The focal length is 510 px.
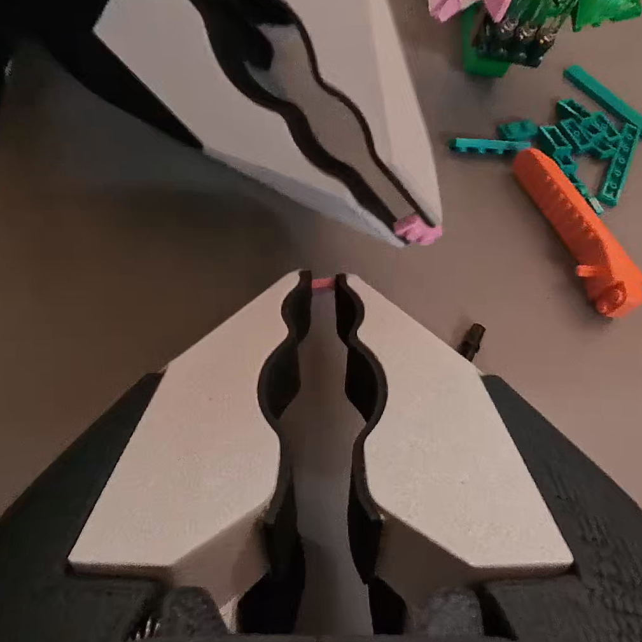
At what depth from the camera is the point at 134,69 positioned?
0.139 m

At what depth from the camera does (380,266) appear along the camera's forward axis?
7.23 inches

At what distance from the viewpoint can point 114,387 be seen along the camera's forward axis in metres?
0.153

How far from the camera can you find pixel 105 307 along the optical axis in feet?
0.534

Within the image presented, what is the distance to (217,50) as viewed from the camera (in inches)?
5.30

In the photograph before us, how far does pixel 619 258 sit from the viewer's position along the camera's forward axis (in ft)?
0.588

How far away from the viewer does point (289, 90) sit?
210 millimetres

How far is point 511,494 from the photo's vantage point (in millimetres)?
73

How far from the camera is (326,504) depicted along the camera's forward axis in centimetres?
14.8
